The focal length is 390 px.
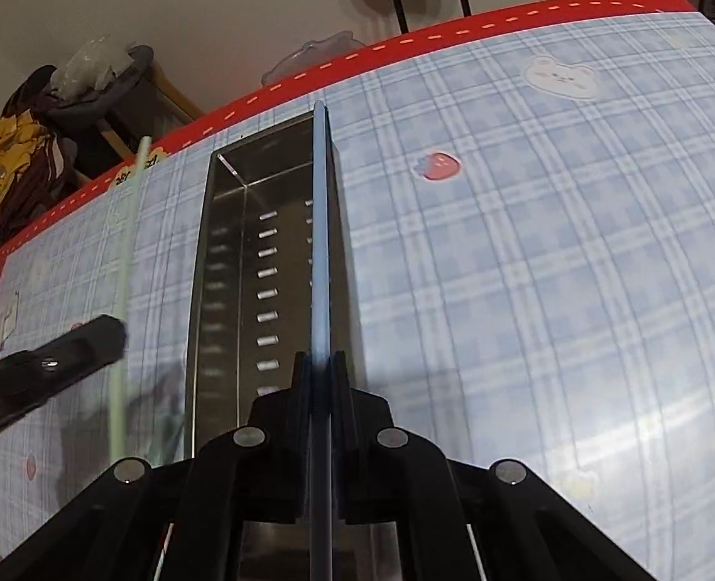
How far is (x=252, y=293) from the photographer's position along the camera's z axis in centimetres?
25.2

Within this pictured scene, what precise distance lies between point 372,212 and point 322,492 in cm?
18.3

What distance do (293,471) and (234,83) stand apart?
1218 millimetres

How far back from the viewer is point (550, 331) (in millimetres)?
184

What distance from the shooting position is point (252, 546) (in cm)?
16.1

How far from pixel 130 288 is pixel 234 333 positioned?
138 millimetres

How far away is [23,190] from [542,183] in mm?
884

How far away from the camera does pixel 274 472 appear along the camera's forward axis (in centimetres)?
7.3

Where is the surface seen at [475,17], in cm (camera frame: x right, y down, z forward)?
(12.7, -26.7, 30.3)

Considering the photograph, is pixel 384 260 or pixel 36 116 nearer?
pixel 384 260

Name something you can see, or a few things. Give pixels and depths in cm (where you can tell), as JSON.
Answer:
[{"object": "green chopstick", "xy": [125, 272], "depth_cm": 31.1}, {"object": "table", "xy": [571, 254], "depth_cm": 19.4}, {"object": "dark blue chopstick", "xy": [320, 247]}]

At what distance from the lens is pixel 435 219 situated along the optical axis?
23.2 cm

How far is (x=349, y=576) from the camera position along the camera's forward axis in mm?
133

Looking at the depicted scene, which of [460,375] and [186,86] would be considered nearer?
[460,375]

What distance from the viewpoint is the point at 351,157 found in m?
0.274

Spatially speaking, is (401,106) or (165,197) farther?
(165,197)

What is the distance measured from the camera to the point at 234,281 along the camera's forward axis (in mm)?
253

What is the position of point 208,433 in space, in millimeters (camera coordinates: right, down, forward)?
(-79, 79, 188)
